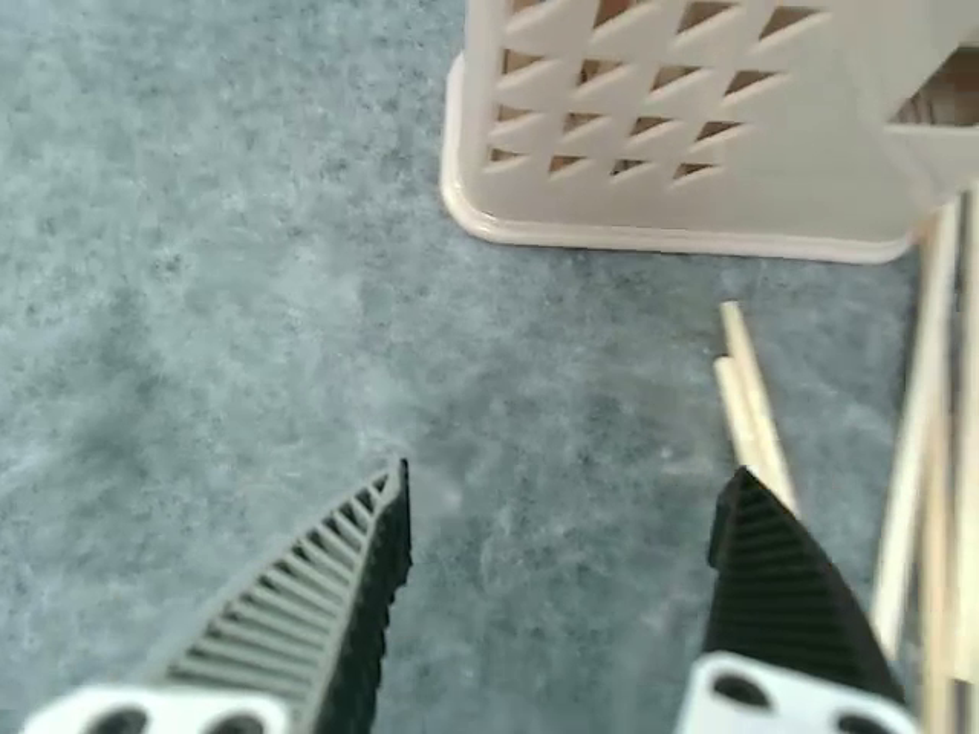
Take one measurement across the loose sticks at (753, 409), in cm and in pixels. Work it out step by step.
Actual span ≈ 1.3 cm
Opposite edges: (727, 417), (770, 405)
Span in the image = √((770 − 727)² + (417 − 405)²) = 45 px
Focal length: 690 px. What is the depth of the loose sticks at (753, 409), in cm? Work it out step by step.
Depth = focal length × actual span ÷ span in the image = 690 × 1.3 ÷ 45 = 19.9 cm
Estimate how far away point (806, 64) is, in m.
0.14
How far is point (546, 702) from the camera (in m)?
0.16
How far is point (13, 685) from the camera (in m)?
0.15
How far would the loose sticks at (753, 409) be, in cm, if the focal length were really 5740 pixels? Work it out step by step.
Depth = focal length × actual span ÷ span in the image = 5740 × 1.3 ÷ 45 = 165.8 cm
